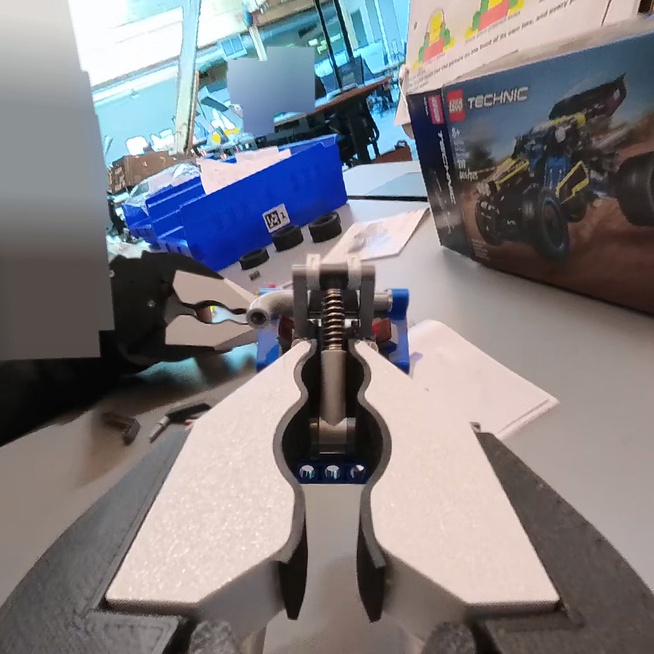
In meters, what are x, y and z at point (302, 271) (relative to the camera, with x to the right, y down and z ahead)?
(-0.007, -0.015, 0.139)

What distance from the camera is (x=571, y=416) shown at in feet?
0.733

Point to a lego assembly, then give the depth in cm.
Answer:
(334,310), 13.6 cm

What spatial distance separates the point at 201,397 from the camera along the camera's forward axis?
0.373 metres

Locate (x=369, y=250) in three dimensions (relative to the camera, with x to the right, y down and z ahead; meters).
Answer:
(0.049, -0.082, 0.550)

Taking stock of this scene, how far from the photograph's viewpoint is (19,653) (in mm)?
53

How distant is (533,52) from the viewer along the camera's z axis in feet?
1.023

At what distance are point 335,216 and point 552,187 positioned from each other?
0.386m

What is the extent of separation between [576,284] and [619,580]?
28.7 centimetres

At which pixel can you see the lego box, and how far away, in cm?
[614, 191], 25.8 cm

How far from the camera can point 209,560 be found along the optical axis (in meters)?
0.065

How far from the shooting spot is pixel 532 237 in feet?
1.094

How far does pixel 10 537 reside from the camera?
0.958 feet

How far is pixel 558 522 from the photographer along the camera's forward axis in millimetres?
71
